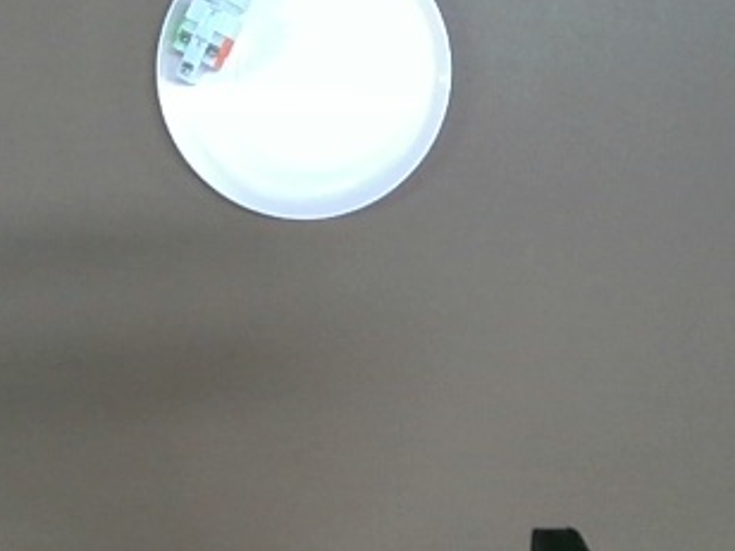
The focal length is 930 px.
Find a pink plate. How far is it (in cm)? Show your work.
Location: (340, 129)
Edge pixels: (156, 71), (452, 71)
Size in the image = 452 - 156 = 296 px
True size ~ 18.5 cm
Distance from the camera = focal length * true size / size in the image = 930 * 18.5 / 296 = 58.1 cm
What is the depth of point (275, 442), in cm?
62.5
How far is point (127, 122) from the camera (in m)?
0.598
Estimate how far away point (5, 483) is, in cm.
63.0
